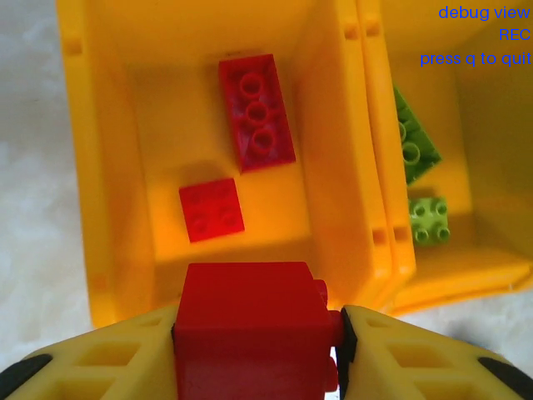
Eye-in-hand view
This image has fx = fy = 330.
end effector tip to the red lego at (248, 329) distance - 19 mm
